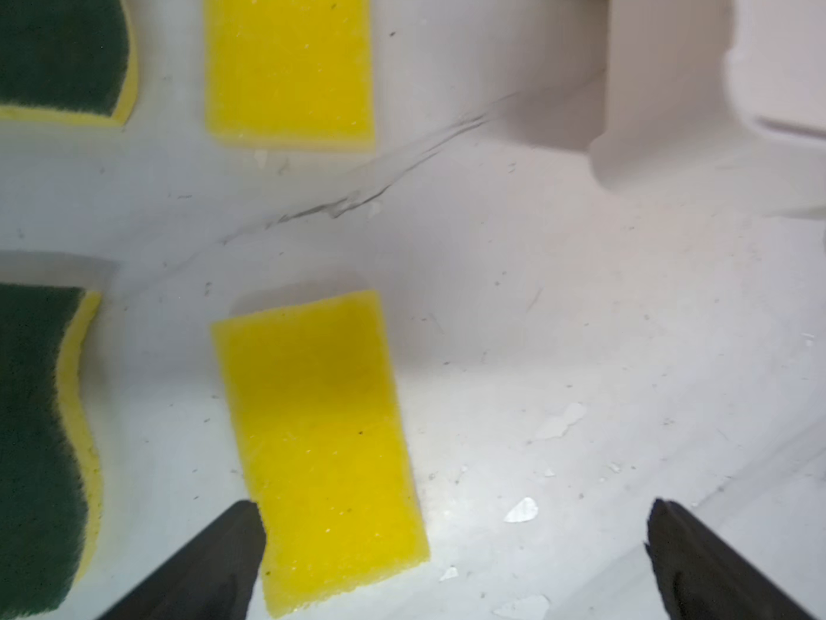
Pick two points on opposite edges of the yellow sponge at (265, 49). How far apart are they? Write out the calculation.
Actual span ≈ 6.7 cm
Edges: (208, 51), (370, 47)
Span in the image = √((370 − 208)² + (51 − 47)²) = 162 px
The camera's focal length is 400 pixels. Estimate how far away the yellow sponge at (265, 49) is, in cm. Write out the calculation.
Distance = focal length × actual span / span in the image = 400 × 6.7 / 162 = 16.5 cm
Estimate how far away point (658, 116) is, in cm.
11.6
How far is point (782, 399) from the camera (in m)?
0.253
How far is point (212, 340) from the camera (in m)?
0.179
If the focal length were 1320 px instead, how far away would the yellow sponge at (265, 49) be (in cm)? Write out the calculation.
Distance = focal length × actual span / span in the image = 1320 × 6.7 / 162 = 54.6 cm
